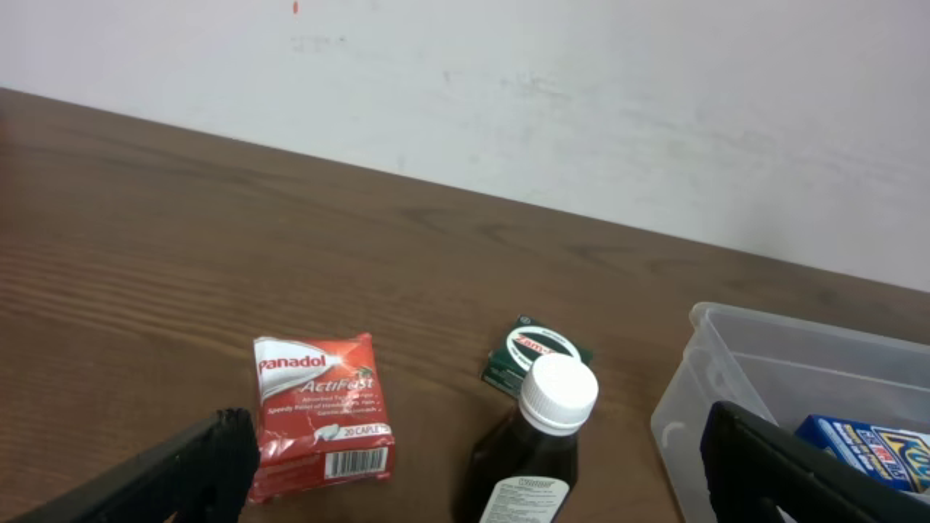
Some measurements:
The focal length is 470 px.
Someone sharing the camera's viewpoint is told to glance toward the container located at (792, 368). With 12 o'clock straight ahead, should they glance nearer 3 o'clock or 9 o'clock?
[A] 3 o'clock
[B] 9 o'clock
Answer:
A
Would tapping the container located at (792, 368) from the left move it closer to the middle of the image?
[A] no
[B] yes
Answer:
A
